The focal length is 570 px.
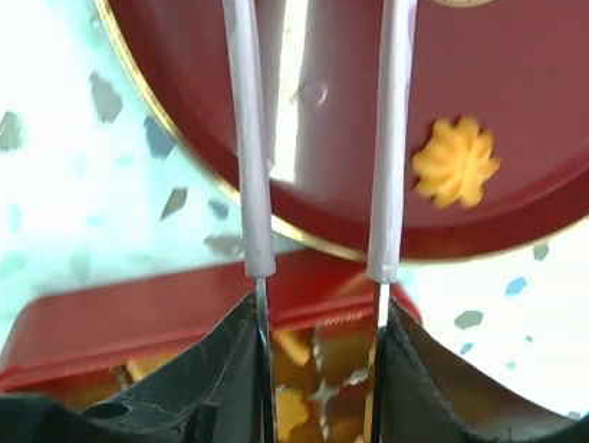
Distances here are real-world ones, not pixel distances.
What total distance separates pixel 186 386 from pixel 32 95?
0.609 ft

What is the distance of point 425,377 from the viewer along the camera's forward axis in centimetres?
8.9

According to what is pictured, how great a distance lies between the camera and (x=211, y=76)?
239 millimetres

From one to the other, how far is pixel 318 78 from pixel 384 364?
0.171m

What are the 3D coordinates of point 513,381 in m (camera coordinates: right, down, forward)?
(0.138, 0.101, 0.346)

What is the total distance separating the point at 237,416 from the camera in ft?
0.247

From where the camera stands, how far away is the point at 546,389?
35.5 cm

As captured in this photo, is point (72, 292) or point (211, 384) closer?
point (211, 384)

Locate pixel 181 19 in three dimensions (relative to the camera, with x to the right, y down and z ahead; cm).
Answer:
(-4.4, -8.0, 22.8)

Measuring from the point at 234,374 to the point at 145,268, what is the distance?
188 millimetres

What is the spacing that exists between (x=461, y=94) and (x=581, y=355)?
20.0 centimetres

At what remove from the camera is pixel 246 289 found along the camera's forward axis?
0.253 meters

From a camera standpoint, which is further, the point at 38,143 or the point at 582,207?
the point at 582,207

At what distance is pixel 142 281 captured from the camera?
269 mm

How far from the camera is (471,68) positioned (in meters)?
0.257

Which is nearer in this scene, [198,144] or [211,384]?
[211,384]

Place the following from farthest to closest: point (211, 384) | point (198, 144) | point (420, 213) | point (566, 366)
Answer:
1. point (566, 366)
2. point (420, 213)
3. point (198, 144)
4. point (211, 384)

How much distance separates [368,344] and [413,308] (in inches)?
1.53

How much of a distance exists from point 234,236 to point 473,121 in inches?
4.97

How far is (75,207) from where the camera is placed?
25.2cm

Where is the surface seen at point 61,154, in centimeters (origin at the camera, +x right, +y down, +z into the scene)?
(-9.7, -2.8, 24.2)

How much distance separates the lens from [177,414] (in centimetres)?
7.2

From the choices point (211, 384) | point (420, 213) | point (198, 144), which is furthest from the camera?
point (420, 213)
